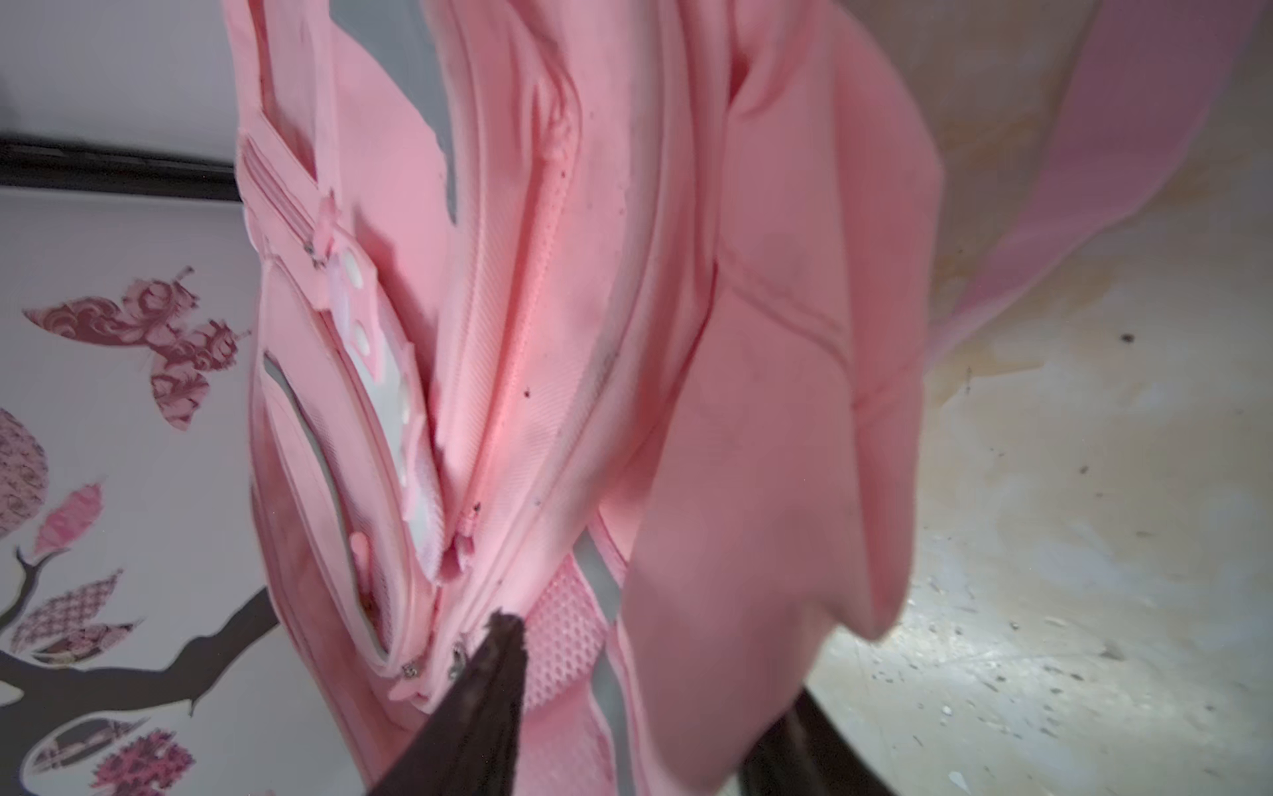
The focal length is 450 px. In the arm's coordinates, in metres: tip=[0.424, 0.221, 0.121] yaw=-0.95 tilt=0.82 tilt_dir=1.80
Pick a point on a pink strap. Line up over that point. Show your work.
Pink strap: at (1081, 200)
Where the gripper would land: (646, 644)
Gap right in the picture: about 0.054 m
Gap up in the picture: about 0.091 m
Picture right, in the arm's axes = (cos(yaw), sin(yaw)) = (cos(-0.95), sin(-0.95)) = (0.582, -0.813)
Picture up, in the arm's axes = (-sin(yaw), cos(yaw)) = (0.813, 0.582)
Move = gap right * picture right + gap up * picture up = 0.054 * (0.582, -0.813) + 0.091 * (0.813, 0.582) = (0.105, 0.009) m
Goal = tip + move = (0.424, 0.221) + (0.105, 0.009) = (0.529, 0.230) m
Distance to move = sqrt(0.105^2 + 0.009^2) = 0.105 m
Lined up to begin with (within 0.02 m)? 0.105 >= 0.02, so no
